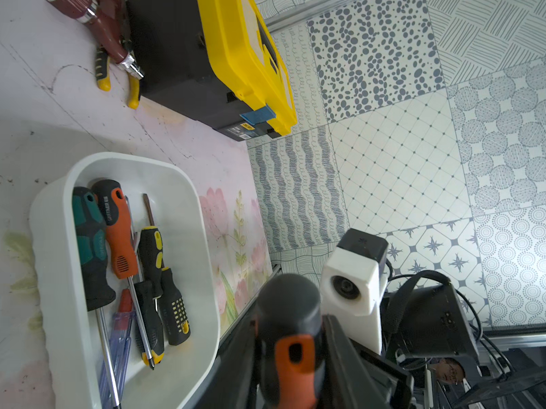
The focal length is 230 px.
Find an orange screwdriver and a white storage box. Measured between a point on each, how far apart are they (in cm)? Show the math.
Orange screwdriver: pixel (113, 205), depth: about 24.4 cm
White storage box: pixel (162, 388), depth: about 25.6 cm
Gap across the image: about 19.8 cm
Depth gap = 25.6 - 24.4 = 1.2 cm
Total distance = sqrt(gap across the image^2 + depth gap^2) = sqrt(19.8^2 + 1.2^2) = 19.8 cm
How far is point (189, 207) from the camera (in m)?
0.328
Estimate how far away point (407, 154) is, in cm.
69.3
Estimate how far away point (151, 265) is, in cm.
28.6
